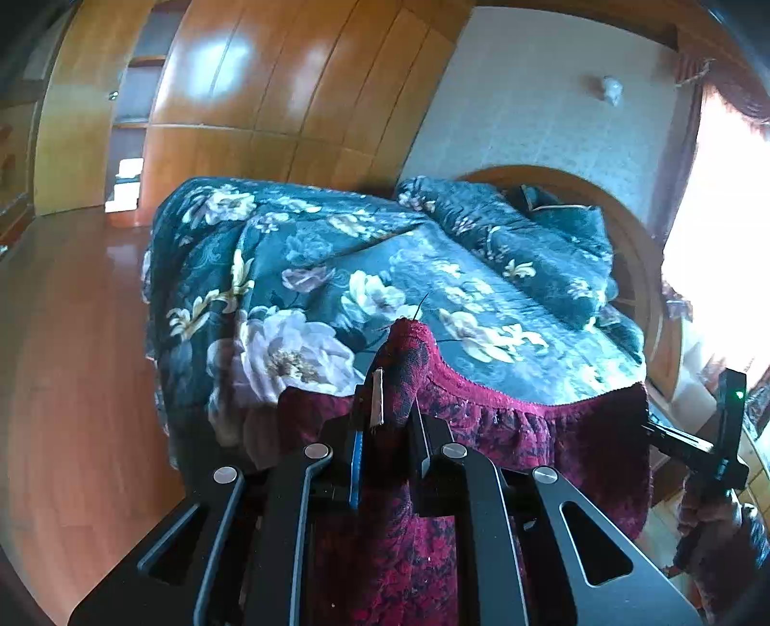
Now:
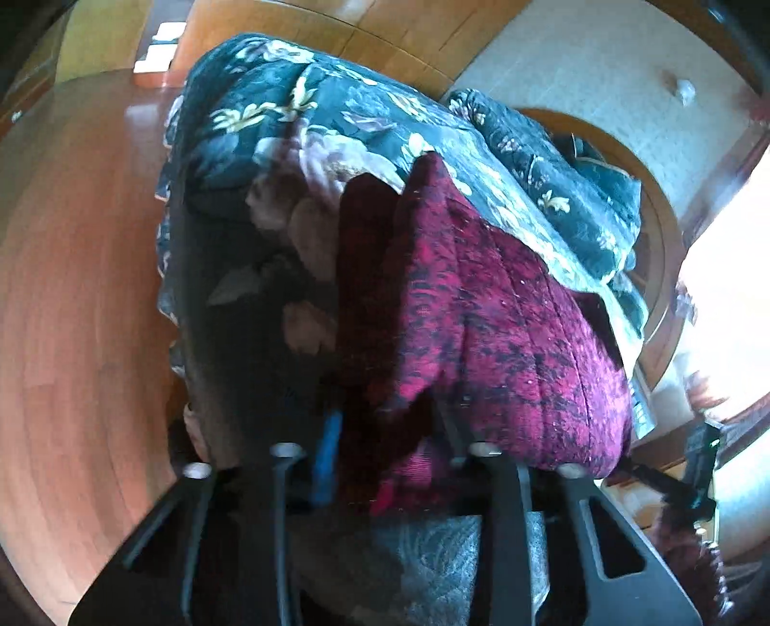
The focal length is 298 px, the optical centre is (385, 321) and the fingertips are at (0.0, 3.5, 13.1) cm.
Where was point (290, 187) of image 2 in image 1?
[237, 401]
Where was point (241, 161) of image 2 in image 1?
[198, 373]
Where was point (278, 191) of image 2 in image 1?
[229, 406]
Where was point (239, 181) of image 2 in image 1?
[200, 398]
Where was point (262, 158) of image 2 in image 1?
[213, 368]
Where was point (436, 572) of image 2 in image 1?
out of view
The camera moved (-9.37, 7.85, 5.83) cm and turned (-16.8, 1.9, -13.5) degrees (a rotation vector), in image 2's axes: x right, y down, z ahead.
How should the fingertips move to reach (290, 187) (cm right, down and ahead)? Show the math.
Match in image 1: (237, 401)
Lens distortion: too large to triangulate
Estimated depth ≈ 24.1 cm
Right of the camera ≈ -8.6 cm
Down from the camera ≈ -12.2 cm
From the fingertips = (right, down, depth) − fingertips = (-8.6, -12.2, 24.1) − (0.0, 3.5, 13.1) = (-8.6, -15.7, 11.0) cm
Between the fingers? no
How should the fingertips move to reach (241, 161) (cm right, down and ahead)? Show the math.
Match in image 1: (198, 373)
Lens distortion: too large to triangulate
Estimated depth ≈ 24.0 cm
Right of the camera ≈ -14.4 cm
Down from the camera ≈ -16.0 cm
From the fingertips = (right, down, depth) − fingertips = (-14.4, -16.0, 24.0) − (0.0, 3.5, 13.1) = (-14.4, -19.5, 10.9) cm
Between the fingers? no
